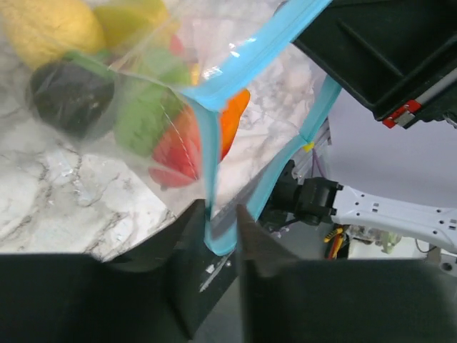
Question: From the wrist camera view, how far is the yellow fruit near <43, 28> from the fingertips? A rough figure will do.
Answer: Approximately 206mm

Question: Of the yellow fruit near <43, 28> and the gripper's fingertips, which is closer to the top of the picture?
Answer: The yellow fruit near <43, 28>

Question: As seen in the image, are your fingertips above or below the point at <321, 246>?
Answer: Above

